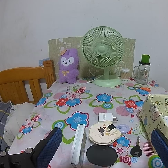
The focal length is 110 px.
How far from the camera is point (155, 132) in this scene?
81 mm

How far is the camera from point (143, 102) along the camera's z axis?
1.348ft

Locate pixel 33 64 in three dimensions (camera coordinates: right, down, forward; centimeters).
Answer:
(-40.1, -15.9, 75.6)

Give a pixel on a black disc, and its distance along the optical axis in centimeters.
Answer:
[101, 155], 20.0 centimeters

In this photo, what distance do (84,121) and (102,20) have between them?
616 mm

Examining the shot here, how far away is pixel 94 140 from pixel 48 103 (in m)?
0.306

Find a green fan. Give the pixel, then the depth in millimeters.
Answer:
[103, 54], 488 millimeters

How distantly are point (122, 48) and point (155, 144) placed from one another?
47.0 cm

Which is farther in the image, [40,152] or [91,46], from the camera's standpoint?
[91,46]

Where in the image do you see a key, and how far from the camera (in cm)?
[136, 150], 20.6 cm

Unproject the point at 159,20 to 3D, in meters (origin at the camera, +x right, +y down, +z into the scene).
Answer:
(0.511, -0.505, 0.535)

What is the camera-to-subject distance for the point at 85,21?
621 millimetres

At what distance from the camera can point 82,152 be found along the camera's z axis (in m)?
0.210

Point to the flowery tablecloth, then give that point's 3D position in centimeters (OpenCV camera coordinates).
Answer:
[77,101], at (-2.9, 7.7, 46.6)

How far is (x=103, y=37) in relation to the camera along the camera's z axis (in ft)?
1.506

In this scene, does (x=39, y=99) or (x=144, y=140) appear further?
(x=39, y=99)

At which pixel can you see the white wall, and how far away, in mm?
(88, 8), 583 mm

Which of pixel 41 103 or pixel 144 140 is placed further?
pixel 41 103

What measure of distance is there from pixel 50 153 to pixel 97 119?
11.26 inches

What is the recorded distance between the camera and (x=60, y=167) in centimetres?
19.3

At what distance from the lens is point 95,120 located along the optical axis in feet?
1.112

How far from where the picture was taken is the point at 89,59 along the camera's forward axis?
0.541 meters
